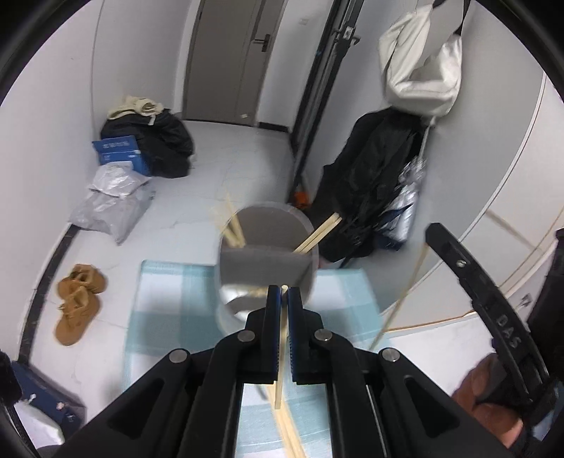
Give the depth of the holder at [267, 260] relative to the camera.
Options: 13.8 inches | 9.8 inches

9.8 inches

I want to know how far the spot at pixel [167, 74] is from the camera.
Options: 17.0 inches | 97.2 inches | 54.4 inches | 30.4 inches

54.4 inches

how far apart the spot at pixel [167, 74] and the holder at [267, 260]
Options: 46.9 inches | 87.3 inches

87.3 inches

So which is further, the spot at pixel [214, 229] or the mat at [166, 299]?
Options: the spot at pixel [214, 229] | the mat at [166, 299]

the spot at pixel [214, 229]

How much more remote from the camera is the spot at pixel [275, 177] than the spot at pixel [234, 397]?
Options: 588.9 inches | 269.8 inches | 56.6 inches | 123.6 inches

56.6 inches

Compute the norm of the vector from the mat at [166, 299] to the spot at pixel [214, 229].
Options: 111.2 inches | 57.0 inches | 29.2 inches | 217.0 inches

29.2 inches

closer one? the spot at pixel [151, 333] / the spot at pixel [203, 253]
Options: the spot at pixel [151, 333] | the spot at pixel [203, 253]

the spot at pixel [151, 333]

